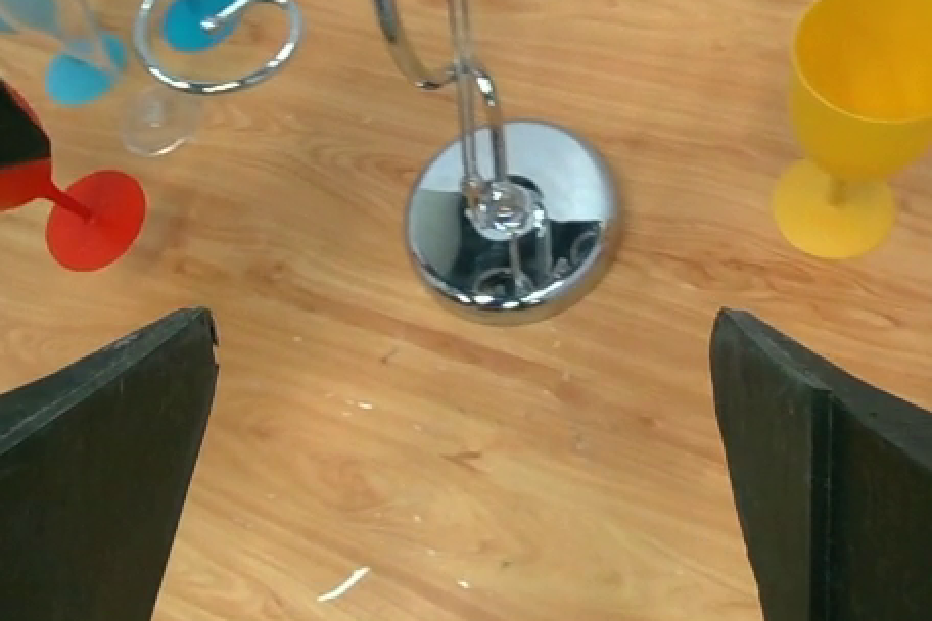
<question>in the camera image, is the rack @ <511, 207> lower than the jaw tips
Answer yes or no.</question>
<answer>No.</answer>
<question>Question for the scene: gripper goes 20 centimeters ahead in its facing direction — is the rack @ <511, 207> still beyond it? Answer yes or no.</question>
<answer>Yes.</answer>
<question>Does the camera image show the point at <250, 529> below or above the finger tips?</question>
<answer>Below.</answer>
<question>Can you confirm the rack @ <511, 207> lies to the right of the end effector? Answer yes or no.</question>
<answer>Yes.</answer>
